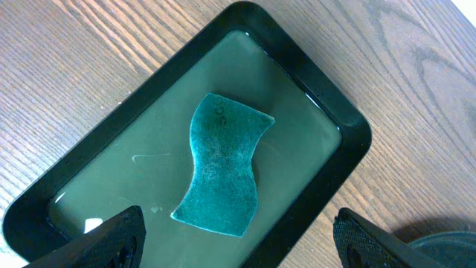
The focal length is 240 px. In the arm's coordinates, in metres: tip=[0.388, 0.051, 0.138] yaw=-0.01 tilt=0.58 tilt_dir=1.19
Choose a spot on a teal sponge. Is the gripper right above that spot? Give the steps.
Teal sponge: at (224, 165)
Spot straight below the gripper: (207, 184)
Error right in the picture ≈ 0.014 m
Error up in the picture ≈ 0.016 m
Picture right, in the arm's axes = (cos(yaw), sin(yaw)) = (cos(-0.01), sin(-0.01)) = (1.000, -0.010)
Picture up, in the arm's axes = (-sin(yaw), cos(yaw)) = (0.010, 1.000)
Move = error right · picture right + error up · picture up = 0.014 · (1.000, -0.010) + 0.016 · (0.010, 1.000) = (0.014, 0.016) m
New position = tip + move = (0.388, 0.051) + (0.014, 0.016) = (0.402, 0.067) m
Length of the move = √(0.014² + 0.016²) = 0.021 m
Lined up (within 0.02 m)? 0.021 ≥ 0.02, so no
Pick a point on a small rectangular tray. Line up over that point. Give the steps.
Small rectangular tray: at (349, 129)
Spot straight below the gripper: (207, 184)
Error right in the picture ≈ 0.149 m
Error up in the picture ≈ 0.053 m
Picture right, in the arm's axes = (cos(yaw), sin(yaw)) = (cos(-0.01), sin(-0.01)) = (1.000, -0.010)
Picture up, in the arm's axes = (-sin(yaw), cos(yaw)) = (0.010, 1.000)
Move = error right · picture right + error up · picture up = 0.149 · (1.000, -0.010) + 0.053 · (0.010, 1.000) = (0.150, 0.052) m
New position = tip + move = (0.388, 0.051) + (0.150, 0.052) = (0.538, 0.103) m
Length of the move = √(0.150² + 0.052²) = 0.159 m
Lined up before moving (within 0.02 m)? 0.159 ≥ 0.02, so no
